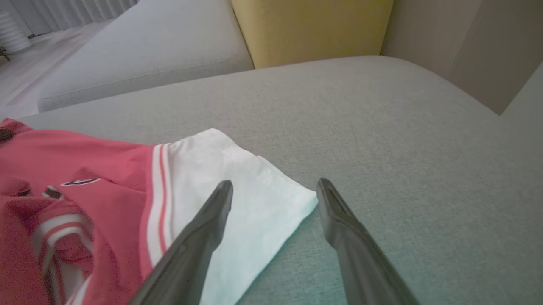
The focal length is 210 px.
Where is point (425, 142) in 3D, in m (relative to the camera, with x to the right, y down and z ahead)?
(0.157, -0.027, 0.210)

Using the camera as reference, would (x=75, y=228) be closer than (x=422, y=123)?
Yes

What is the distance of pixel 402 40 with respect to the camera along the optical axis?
17.78 inches

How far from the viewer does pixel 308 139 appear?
220 mm

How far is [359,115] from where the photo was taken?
9.64 inches

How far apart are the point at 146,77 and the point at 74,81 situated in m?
0.18

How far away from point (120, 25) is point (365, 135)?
38.04 inches

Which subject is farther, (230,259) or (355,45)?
(355,45)

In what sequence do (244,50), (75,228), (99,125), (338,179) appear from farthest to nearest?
(244,50)
(99,125)
(338,179)
(75,228)

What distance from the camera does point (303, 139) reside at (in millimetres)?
221

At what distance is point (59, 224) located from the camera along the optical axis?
13.0cm

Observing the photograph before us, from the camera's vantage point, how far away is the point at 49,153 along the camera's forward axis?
21.7 centimetres

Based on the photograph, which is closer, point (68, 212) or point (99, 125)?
point (68, 212)

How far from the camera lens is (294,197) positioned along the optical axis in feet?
0.57

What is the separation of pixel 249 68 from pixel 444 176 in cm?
51.0

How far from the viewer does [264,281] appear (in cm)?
14.0

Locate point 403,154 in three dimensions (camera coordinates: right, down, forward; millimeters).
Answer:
(128, -15, 201)

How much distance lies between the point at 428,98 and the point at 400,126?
0.09 meters

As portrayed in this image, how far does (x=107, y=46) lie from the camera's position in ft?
1.84

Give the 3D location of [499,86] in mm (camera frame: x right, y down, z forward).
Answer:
(479, -175, 412)

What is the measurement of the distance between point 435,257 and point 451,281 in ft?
0.05

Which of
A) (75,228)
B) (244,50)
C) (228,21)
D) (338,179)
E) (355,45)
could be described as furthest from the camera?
(228,21)

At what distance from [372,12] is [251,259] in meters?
0.54
